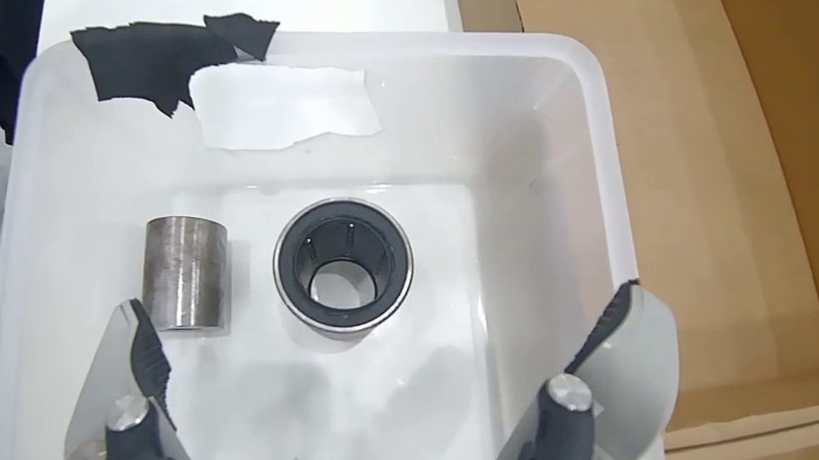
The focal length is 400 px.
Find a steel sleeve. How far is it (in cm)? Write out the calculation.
Pixel: (186, 275)
Edges: (185, 216), (185, 331)
Size in pixels = 331 - 216 = 115 px
Real size: about 5.2 cm
Depth = focal length * real size / size in pixels = 400 * 5.2 / 115 = 18.1 cm
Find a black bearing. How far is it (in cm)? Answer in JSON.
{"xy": [342, 279], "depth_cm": 21.5}
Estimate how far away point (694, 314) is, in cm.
21.7
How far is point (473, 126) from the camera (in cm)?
17.9
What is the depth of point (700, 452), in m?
0.141
